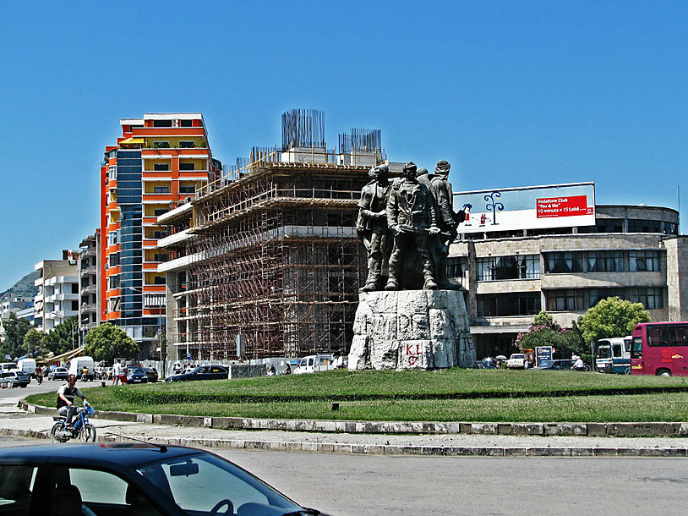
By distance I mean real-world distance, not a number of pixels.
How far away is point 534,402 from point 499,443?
5238 millimetres

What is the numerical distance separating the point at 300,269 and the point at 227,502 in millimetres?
50788

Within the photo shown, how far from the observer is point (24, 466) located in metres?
5.33

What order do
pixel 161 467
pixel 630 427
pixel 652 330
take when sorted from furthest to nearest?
1. pixel 652 330
2. pixel 630 427
3. pixel 161 467

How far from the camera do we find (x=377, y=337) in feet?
85.8

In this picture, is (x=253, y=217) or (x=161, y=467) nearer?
(x=161, y=467)

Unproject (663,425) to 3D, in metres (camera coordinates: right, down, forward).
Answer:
(5.59, 2.92, 14.64)

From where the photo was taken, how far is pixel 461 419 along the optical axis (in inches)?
629

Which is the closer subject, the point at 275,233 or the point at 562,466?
the point at 562,466

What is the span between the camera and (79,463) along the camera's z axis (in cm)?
519

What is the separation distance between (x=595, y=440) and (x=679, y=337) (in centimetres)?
2488

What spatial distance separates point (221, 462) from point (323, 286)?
166 feet

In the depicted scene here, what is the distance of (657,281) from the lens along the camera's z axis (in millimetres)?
64219

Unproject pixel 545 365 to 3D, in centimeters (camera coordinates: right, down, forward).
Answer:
(1205, 644, 4978)

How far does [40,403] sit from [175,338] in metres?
53.6

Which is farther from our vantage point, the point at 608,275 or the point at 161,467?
the point at 608,275

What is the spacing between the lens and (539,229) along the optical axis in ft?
233

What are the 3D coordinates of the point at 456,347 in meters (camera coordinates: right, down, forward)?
(3.52, 2.78, 25.93)

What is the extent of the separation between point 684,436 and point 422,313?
37.8 feet

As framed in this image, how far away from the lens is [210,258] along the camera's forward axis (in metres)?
66.0

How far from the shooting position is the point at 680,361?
36.8 metres

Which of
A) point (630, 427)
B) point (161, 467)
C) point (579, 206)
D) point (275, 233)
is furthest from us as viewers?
point (579, 206)

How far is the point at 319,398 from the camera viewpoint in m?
21.3
